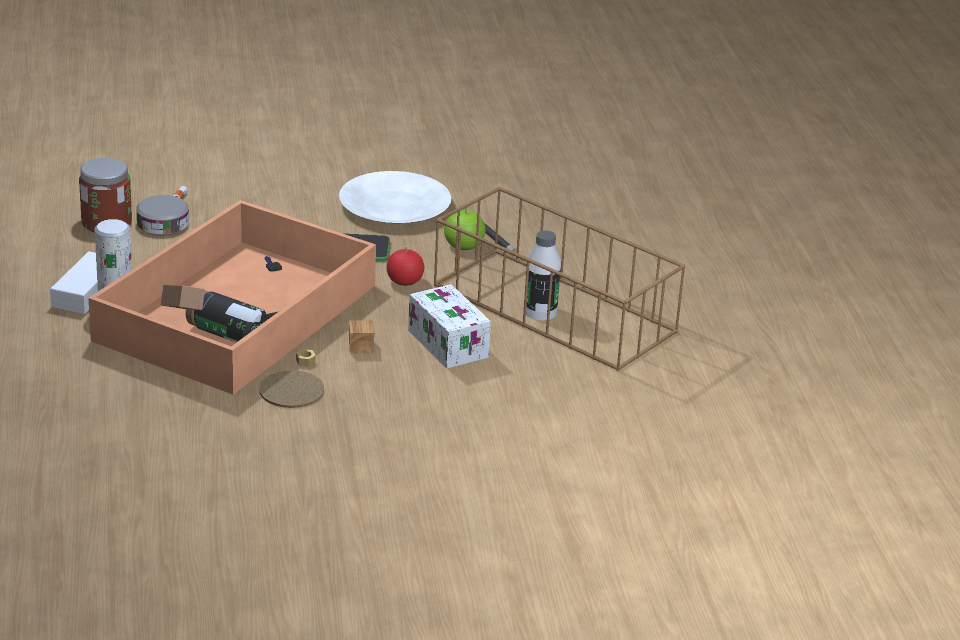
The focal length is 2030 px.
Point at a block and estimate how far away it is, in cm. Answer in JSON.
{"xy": [76, 286], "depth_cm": 309.6}
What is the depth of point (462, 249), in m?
3.31
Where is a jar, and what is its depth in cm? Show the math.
Location: (226, 317)
Edge pixels: (219, 336), (232, 298)
Span in pixels = sqrt((232 - 219)**2 + (336 - 298)**2) = 40 px
True span ~ 5.9 cm
Depth = focal length * true span / span in pixels = 2030 * 5.9 / 40 = 299.4 cm
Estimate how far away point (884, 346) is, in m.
3.13
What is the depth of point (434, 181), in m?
3.48
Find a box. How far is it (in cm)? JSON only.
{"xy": [182, 297], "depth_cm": 297.5}
